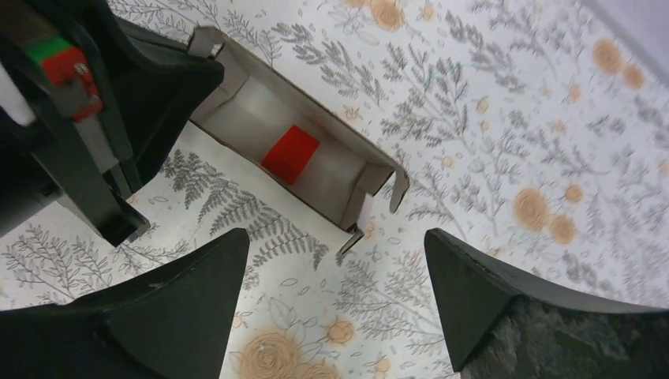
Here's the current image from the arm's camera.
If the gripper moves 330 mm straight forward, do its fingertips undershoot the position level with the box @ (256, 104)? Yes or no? No
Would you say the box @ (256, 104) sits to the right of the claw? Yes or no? No
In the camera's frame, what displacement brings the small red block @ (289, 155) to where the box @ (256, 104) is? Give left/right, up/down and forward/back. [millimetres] 29 to the left; 42 up; 28 forward
